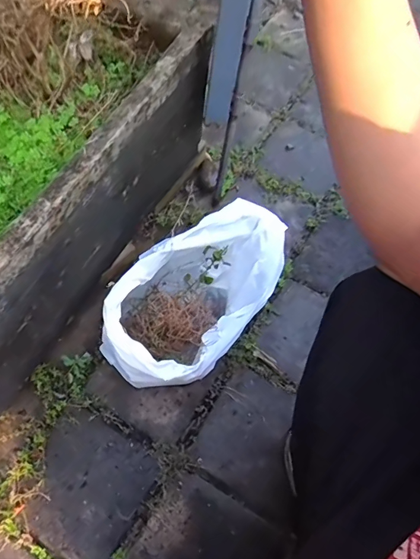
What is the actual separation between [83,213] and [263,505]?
0.53 m

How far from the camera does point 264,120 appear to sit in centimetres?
109.9

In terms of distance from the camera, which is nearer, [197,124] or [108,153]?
[108,153]

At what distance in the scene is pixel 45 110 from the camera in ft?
2.00

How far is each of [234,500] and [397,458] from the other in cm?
34.3

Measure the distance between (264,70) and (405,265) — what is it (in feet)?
3.35

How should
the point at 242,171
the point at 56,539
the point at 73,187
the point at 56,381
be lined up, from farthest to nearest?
the point at 242,171 → the point at 56,381 → the point at 56,539 → the point at 73,187

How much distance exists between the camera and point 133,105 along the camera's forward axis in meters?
0.56

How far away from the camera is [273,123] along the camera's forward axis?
1103 mm

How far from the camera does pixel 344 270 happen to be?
87.5 centimetres

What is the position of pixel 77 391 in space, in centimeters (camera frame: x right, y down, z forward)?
(-22.9, 19.5, 66.0)

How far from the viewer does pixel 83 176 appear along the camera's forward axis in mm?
489

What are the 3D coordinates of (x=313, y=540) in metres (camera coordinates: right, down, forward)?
(0.099, 0.254, 0.380)

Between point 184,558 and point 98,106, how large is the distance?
70.6cm

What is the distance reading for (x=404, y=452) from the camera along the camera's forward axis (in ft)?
1.20

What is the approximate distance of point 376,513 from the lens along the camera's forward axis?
37.1 cm

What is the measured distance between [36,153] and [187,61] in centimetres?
26.0

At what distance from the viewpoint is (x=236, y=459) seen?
0.65 meters

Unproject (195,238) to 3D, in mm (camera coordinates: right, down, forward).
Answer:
(-26, -62, 644)

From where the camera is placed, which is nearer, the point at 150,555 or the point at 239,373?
the point at 150,555

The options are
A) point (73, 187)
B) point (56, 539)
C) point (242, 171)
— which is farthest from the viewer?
point (242, 171)

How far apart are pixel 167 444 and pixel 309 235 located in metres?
0.54
